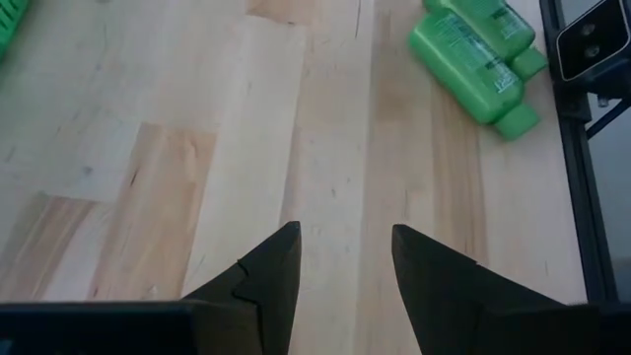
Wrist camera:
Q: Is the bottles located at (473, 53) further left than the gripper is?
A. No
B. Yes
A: A
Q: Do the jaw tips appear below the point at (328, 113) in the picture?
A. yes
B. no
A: A
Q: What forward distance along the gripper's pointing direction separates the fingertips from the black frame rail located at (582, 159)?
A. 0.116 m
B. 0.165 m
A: A
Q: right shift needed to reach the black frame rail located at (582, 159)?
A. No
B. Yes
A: B
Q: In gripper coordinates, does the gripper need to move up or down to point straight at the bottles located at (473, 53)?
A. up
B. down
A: A
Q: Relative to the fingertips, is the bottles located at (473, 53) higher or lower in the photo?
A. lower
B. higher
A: B
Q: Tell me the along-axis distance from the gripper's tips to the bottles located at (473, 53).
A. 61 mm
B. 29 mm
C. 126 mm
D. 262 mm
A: C
